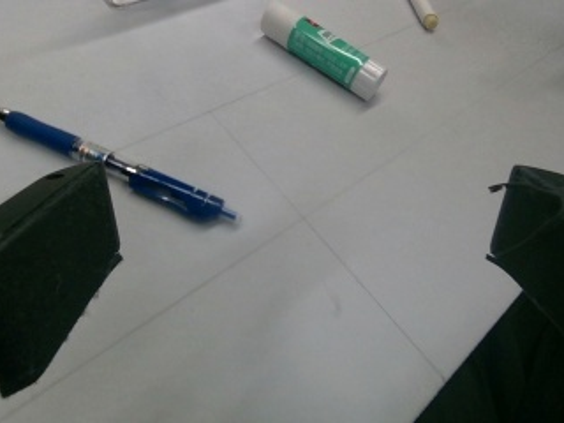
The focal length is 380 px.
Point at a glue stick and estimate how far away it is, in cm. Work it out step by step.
Pixel: (325, 50)
Edges: (311, 65), (331, 34)
Size in the image = √((331 − 311)² + (65 − 34)²) = 37 px
Actual size ≈ 2.4 cm
Distance from the camera = focal length × actual size ÷ size in the image = 380 × 2.4 ÷ 37 = 24.6 cm
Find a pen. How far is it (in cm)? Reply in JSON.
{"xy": [113, 163], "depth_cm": 20.2}
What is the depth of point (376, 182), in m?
0.239
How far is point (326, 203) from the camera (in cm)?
22.4
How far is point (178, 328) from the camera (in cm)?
17.3
